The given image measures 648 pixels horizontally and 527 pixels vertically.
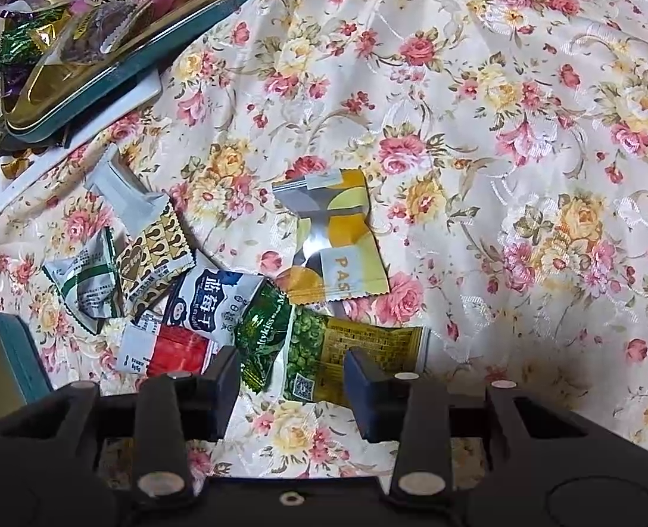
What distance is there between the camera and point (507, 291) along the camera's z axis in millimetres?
210

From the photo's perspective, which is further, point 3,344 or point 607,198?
point 3,344

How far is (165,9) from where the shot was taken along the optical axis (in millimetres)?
275

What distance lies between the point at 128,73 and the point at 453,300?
0.27 m

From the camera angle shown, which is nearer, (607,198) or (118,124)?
(607,198)

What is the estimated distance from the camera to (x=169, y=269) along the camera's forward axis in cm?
25.0

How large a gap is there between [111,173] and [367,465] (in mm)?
250

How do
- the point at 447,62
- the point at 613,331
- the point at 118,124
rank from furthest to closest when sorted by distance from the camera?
the point at 118,124 > the point at 447,62 > the point at 613,331

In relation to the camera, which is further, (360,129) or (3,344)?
(3,344)

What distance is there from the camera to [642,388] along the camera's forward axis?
0.18 meters

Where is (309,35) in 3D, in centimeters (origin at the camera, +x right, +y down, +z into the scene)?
(-0.8, -15.1, 26.7)

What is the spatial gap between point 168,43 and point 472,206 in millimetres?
234

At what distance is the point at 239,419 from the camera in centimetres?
24.4

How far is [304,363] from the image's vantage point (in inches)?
8.66

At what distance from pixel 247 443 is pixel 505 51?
0.910 ft

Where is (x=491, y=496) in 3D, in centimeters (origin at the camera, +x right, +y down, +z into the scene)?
(2.4, 3.3, 5.3)

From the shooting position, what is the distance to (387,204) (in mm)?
241

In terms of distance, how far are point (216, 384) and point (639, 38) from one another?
0.981 ft

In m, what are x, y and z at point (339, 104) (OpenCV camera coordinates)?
(0.010, -0.094, 0.252)

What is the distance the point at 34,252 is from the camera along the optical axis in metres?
0.33

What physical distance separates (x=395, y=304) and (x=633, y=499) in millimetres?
185

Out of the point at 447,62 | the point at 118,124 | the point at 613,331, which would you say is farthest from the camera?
the point at 118,124

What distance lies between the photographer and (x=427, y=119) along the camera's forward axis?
0.24 meters
